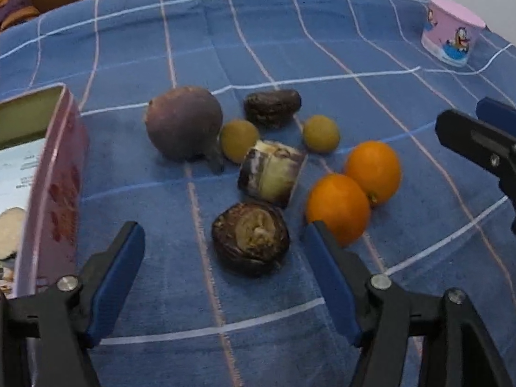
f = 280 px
To drag the pink tin near [56, 170] toward the centre of the photo, which way should it be pulled, left or right?
Answer: Right
Suppose the image is mirrored top-to-bottom; is the big purple fruit near [184, 122] then positioned lower in it than the dark brown round fruit near [250, 238]?
Answer: Yes
To centre the pink tin near [56, 170] in the frame, would a right or left pan of the camera help?
Answer: Left
